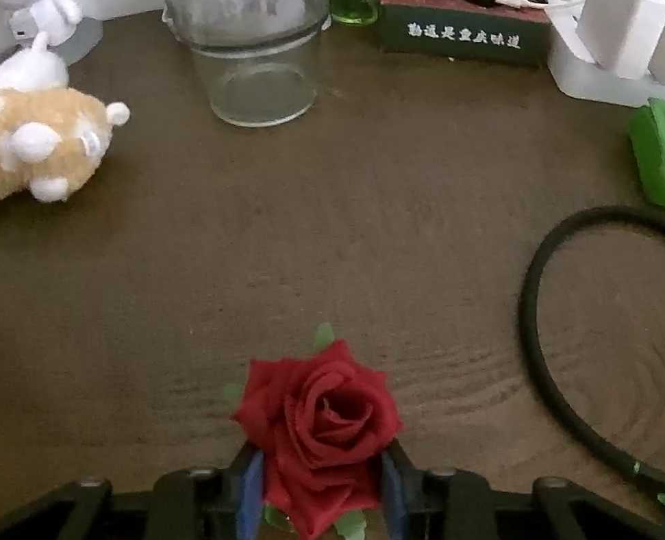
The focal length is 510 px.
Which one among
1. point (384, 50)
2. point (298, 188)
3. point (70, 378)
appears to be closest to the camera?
point (70, 378)

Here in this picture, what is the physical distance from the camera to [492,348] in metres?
0.195

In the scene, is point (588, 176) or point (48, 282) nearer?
point (48, 282)

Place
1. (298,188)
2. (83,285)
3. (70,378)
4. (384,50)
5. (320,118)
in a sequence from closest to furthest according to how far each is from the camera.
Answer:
(70,378) → (83,285) → (298,188) → (320,118) → (384,50)

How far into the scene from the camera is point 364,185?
0.243 meters

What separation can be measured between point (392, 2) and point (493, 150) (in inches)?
4.46

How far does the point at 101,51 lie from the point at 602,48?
0.338 m

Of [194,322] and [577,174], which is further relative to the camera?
[577,174]

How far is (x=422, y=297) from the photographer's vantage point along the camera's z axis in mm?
209

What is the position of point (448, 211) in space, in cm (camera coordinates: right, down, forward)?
(5.4, -2.8, 23.4)

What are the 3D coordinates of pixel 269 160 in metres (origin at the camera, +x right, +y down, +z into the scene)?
(-0.031, -0.056, 0.253)

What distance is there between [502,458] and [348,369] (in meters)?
0.079

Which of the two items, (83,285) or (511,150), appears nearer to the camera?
(83,285)

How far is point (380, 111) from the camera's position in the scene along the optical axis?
0.896 ft

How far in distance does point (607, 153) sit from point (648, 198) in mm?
37

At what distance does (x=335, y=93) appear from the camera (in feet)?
0.929

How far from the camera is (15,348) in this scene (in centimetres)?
19.9

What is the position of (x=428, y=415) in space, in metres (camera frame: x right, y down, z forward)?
(0.036, 0.053, 0.181)

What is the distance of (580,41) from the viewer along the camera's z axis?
27.2 cm

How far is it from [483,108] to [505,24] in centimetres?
6.5

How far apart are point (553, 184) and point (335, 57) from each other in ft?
0.507

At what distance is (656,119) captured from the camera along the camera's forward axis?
230 millimetres

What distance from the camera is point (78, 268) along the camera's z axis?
22.1 centimetres
